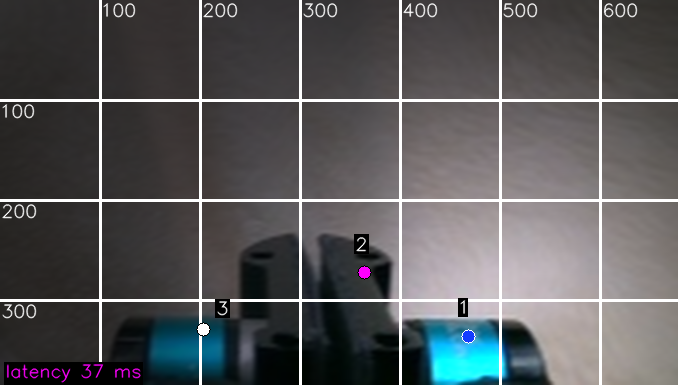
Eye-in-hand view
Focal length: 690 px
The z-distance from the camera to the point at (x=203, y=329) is 3.3 inches.
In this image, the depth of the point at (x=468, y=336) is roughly 3.4 inches.
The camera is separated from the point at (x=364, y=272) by 3.8 inches.
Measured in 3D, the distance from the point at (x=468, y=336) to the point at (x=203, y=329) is 1.3 inches.
